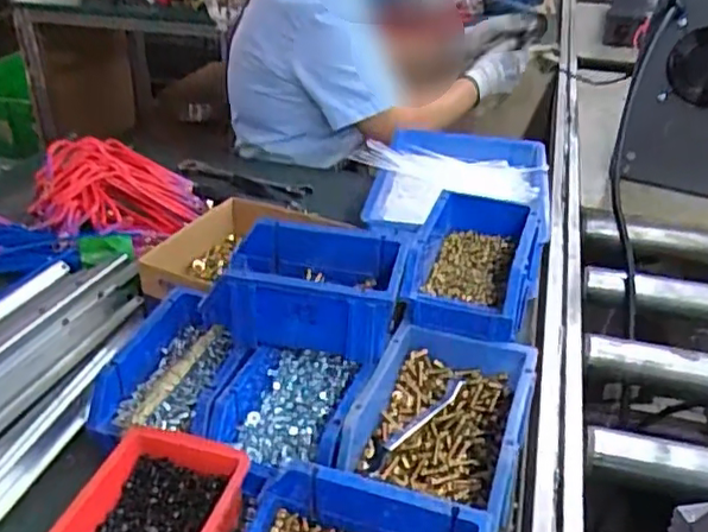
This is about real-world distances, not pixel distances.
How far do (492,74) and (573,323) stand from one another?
0.571m

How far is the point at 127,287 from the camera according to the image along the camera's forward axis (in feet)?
2.455

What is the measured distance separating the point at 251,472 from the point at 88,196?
1.403ft

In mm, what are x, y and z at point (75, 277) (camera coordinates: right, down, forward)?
(-295, 12, 745)

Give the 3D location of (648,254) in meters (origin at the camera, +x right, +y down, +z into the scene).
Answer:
(0.426, -0.016, 1.017)

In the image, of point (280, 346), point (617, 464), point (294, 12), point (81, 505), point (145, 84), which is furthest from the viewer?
point (145, 84)

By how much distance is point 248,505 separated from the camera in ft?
1.771

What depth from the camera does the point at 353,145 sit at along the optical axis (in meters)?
1.219

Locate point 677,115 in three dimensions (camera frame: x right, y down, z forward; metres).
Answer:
(0.473, -0.220, 1.030)

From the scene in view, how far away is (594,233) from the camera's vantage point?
1.023 m

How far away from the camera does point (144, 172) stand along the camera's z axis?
91.6 cm

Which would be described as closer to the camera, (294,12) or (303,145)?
(294,12)

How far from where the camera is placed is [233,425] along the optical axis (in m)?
0.556

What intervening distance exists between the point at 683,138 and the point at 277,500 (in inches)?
33.15

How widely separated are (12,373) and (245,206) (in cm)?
30.8

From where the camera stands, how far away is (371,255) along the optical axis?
0.615m

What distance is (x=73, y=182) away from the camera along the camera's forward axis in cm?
83.6

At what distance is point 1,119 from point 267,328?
216.9 cm

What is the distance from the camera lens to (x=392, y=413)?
1.869 feet

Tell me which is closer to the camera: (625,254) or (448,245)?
(448,245)

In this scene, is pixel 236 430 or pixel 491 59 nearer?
pixel 236 430

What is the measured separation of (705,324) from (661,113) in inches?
12.66

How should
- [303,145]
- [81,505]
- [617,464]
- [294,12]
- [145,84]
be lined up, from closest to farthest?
[81,505] < [617,464] < [294,12] < [303,145] < [145,84]
